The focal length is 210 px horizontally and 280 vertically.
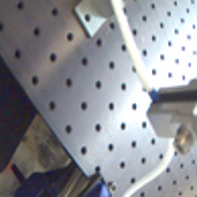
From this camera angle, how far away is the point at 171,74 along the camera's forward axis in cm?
29.9

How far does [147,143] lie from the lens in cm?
26.9

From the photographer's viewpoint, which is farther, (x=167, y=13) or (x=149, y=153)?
(x=167, y=13)

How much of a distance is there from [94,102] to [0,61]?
191 mm

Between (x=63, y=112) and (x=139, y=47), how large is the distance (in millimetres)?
116

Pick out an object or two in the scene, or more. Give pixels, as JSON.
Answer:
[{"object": "cable", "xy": [133, 51]}]

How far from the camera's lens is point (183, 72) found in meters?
0.316

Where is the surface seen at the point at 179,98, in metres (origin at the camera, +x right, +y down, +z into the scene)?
(0.051, 0.000, 0.127)

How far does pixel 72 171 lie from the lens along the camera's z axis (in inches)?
10.58

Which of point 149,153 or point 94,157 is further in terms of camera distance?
point 149,153

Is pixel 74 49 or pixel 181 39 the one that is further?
pixel 181 39

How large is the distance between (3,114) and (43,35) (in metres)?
0.178

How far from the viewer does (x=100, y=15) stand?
0.226 metres

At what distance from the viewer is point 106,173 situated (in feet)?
0.766

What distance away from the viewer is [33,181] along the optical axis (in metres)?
0.289

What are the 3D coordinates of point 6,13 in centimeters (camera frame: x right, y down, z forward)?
(-8.3, -5.8, 17.6)

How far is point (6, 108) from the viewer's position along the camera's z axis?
330 millimetres

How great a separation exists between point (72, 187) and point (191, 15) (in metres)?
0.283
